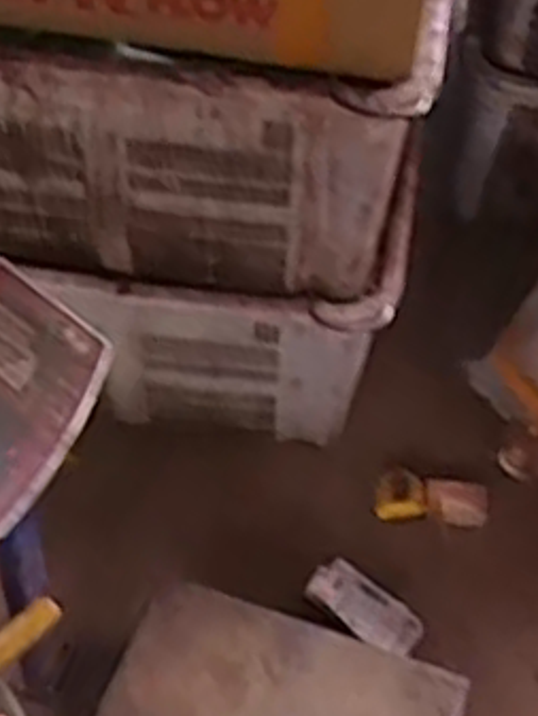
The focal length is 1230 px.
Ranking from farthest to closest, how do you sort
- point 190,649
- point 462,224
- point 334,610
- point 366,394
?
1. point 462,224
2. point 366,394
3. point 334,610
4. point 190,649

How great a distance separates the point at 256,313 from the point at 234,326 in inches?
1.85

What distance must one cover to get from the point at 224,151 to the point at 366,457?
67.4cm

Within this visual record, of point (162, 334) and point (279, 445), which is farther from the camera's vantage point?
point (279, 445)

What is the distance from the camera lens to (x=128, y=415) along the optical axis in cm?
176.2

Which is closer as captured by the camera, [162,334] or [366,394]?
[162,334]

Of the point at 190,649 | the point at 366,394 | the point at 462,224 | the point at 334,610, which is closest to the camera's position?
the point at 190,649

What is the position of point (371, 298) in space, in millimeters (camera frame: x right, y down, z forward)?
(130, -76, 1551)

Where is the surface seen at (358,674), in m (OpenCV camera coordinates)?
(0.112, 0.393, 1.526)

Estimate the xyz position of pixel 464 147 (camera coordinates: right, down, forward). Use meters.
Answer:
(0.324, -0.349, 2.008)

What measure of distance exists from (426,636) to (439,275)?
0.679 meters

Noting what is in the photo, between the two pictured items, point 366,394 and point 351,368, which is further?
point 366,394

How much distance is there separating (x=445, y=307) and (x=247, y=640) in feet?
2.596

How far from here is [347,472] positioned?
6.008 feet

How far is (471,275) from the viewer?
2.125 meters

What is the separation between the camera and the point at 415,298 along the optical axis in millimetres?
2097

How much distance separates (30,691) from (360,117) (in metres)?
0.796

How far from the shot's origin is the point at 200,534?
1.709 m

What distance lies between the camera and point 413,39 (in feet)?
4.049

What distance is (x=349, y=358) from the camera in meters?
1.677

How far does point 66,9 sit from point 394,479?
85.8cm

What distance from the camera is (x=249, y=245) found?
1.481 m

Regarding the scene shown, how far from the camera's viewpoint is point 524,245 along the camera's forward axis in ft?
7.058
